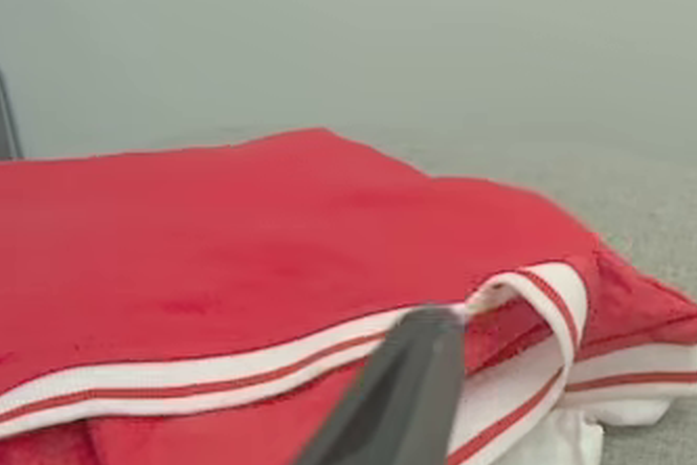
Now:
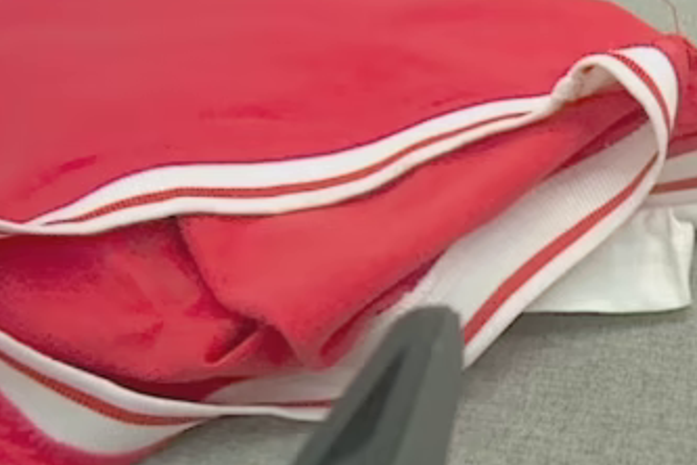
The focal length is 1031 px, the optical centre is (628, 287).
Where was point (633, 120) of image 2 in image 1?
[541, 331]
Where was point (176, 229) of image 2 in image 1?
[86, 430]
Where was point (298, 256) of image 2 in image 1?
[203, 461]
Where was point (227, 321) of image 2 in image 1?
out of view
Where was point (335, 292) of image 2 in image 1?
out of view
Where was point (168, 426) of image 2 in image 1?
out of view
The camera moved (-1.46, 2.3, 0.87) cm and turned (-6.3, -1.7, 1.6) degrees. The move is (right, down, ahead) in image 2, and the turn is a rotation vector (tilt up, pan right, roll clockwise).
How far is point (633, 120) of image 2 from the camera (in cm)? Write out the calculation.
Same point in image 1: (541, 331)
Lens distortion: small
Without the rotation = (541, 331) rotated by (6.3, 1.7, -1.6) degrees = (571, 220)
Disparity in y = 220 - 120 = 100 px
Pixels from centre = 220 - 287 = -67 px
Depth = (focal length * move down - pixels from centre * move ahead) / disparity = (1031 * 2.3 - (-67) * 0.87) / 100 = (2371.3 - (-58.29)) / 100 = 2429.59 / 100 = 24.3 cm
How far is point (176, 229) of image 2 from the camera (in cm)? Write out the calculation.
Same point in image 1: (86, 430)
Lens distortion: small
Without the rotation = (86, 430) rotated by (6.3, 1.7, -1.6) degrees = (132, 329)
Disparity in y = 329 - 229 = 100 px
Pixels from centre = 329 - 287 = 42 px
Depth = (focal length * move down - pixels from centre * move ahead) / disparity = (1031 * 2.3 - 42 * 0.87) / 100 = (2371.3 - 36.54) / 100 = 2334.76 / 100 = 23.3 cm
